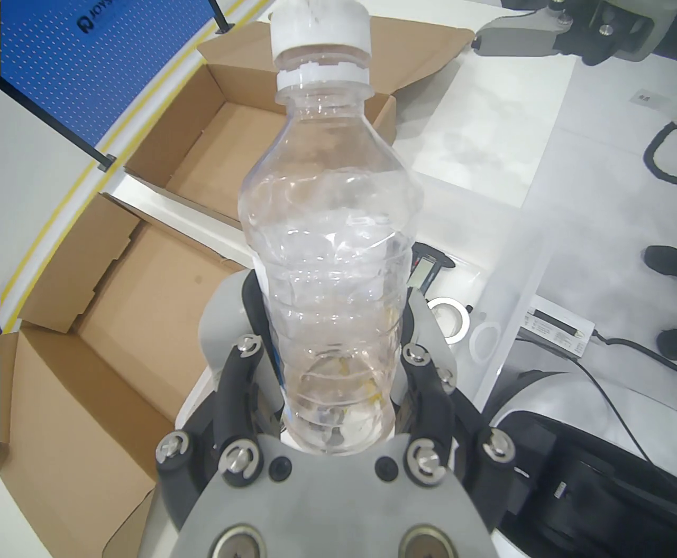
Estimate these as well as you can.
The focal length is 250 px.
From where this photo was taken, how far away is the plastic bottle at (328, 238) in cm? 8.0
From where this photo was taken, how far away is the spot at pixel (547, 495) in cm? 55.6
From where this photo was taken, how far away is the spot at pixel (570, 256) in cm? 91.9
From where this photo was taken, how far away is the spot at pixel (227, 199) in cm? 37.3
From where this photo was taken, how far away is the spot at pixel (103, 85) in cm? 154.1
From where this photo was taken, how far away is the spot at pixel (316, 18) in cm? 6.9
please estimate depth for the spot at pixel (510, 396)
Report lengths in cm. 66.1
